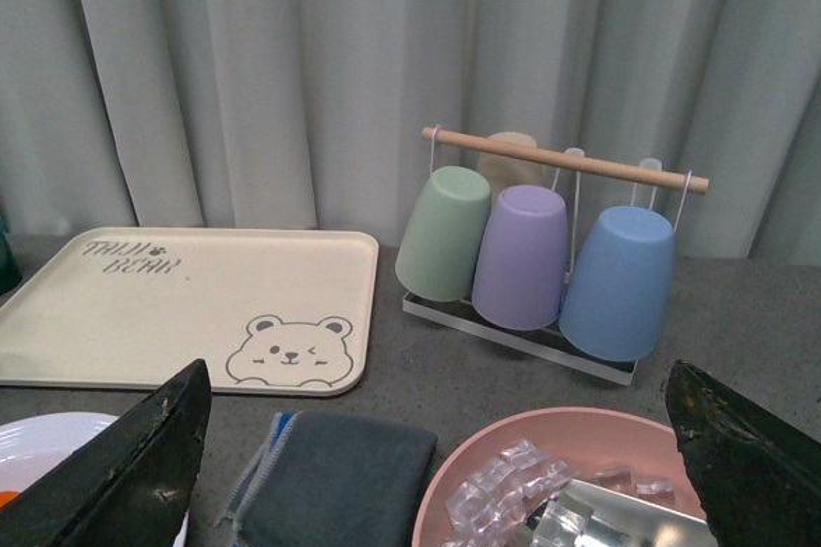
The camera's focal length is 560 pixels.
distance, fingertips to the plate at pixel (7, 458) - 0.423 meters.
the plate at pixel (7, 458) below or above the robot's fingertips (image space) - Below.
